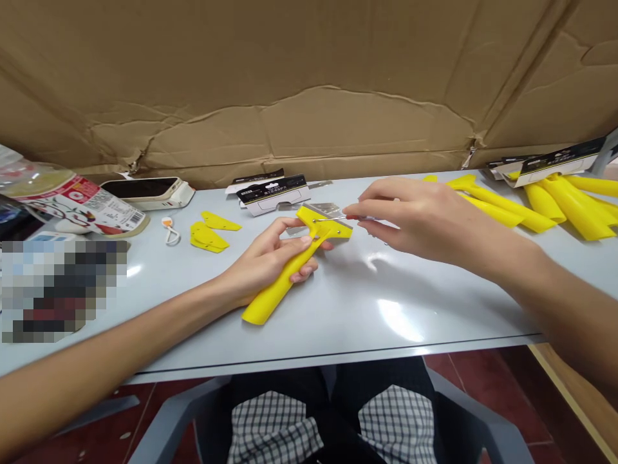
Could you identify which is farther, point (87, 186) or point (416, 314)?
point (87, 186)

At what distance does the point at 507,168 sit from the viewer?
0.329 metres

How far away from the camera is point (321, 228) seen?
27.2cm

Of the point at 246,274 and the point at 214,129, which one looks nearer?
the point at 246,274

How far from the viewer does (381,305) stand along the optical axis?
23.6 centimetres

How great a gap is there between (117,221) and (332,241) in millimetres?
334

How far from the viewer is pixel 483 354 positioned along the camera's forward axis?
0.732 meters

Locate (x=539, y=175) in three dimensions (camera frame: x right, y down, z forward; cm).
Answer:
(37.5, -12.2, 29.1)

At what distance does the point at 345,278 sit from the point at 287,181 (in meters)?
0.219

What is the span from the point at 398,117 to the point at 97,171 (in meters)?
0.572

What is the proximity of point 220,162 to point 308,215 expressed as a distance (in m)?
0.274

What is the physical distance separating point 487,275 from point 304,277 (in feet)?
0.584

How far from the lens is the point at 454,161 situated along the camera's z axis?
0.397 m

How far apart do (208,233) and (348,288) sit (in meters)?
0.255

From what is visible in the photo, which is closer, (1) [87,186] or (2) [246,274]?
(2) [246,274]

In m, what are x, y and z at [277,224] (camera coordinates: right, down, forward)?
(-0.038, -0.013, 0.266)

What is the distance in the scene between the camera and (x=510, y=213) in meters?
0.280

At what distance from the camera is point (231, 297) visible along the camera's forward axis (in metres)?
0.220

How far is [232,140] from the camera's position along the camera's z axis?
385 mm

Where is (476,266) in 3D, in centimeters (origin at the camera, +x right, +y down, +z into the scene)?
(13.1, 3.6, 14.8)

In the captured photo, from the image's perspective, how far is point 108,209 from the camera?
0.348 m

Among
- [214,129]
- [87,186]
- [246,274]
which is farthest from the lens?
[214,129]

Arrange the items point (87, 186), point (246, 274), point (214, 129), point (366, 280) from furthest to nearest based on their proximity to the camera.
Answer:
point (214, 129) → point (87, 186) → point (366, 280) → point (246, 274)
